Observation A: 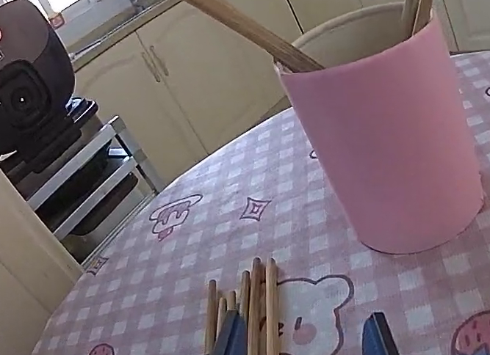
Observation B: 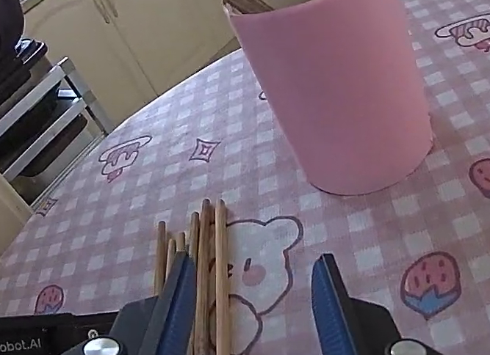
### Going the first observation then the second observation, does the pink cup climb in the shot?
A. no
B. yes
B. yes

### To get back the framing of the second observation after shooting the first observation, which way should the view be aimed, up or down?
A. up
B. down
B. down

